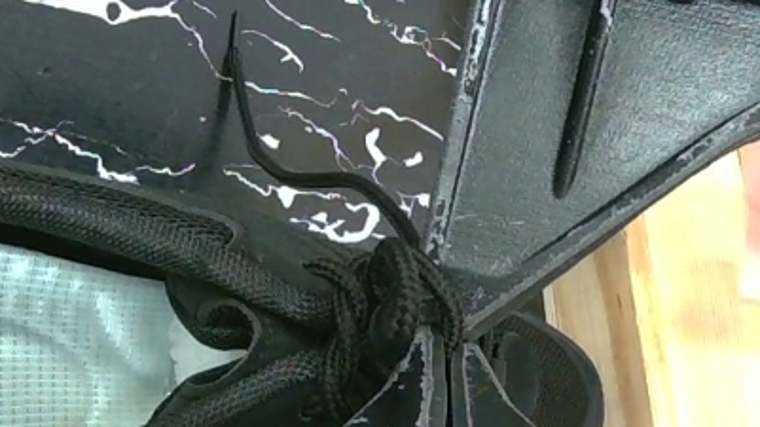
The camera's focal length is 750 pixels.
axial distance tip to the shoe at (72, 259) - 2.9 cm.
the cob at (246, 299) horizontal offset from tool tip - Not in view.
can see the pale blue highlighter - No.
